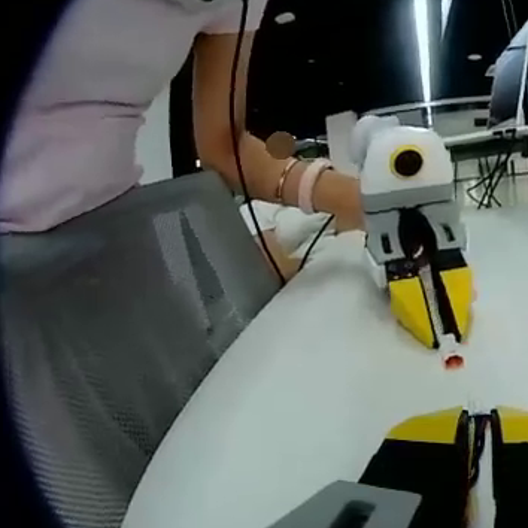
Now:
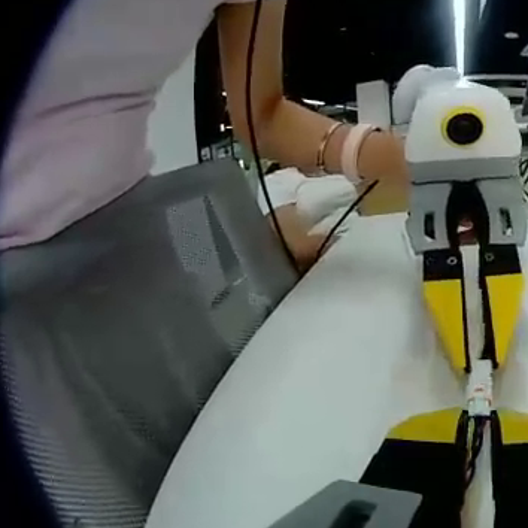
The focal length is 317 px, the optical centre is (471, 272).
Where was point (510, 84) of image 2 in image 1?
[476, 106]
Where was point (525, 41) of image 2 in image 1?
[488, 61]
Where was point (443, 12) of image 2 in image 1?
[407, 38]
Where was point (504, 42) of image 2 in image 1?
[468, 64]
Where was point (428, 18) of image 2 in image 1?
[392, 45]
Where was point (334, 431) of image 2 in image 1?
[319, 409]
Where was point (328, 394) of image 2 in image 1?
[312, 378]
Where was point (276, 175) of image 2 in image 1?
[253, 204]
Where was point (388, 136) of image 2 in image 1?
moved
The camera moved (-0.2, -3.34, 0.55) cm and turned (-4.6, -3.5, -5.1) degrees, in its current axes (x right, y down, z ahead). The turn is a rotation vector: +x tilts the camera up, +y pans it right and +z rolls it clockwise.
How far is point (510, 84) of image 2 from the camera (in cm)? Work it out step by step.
Same point in image 1: (476, 106)
Lens distortion: too large to triangulate
Depth by eye ≈ 509.3 cm
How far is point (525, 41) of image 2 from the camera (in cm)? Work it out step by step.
Same point in image 1: (488, 61)
Lens distortion: too large to triangulate
Depth by eye ≈ 384.0 cm
